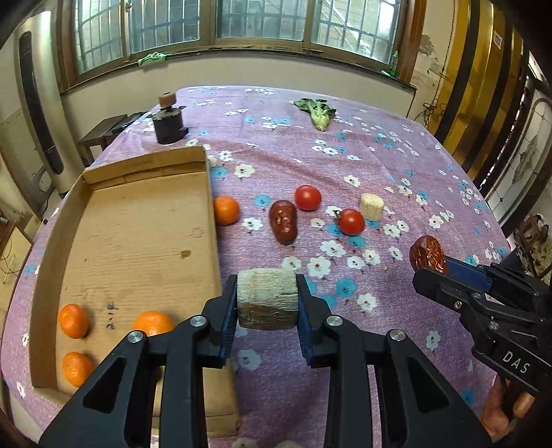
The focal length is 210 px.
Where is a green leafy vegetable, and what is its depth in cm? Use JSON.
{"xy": [319, 110], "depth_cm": 43.1}
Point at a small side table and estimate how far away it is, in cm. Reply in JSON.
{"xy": [104, 133], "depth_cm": 100.1}
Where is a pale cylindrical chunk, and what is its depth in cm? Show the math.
Location: (266, 297)
Opposite edges: (237, 299), (297, 298)
Span in pixels = √((297 - 237)² + (299 - 298)²) = 60 px
Real span ≈ 2.9 cm
Distance = focal length × real span / span in pixels = 210 × 2.9 / 60 = 10.2 cm
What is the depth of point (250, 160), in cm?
30.9
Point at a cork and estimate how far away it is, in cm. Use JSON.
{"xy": [167, 100], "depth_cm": 29.8}
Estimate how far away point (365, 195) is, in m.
0.25
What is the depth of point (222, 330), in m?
0.07
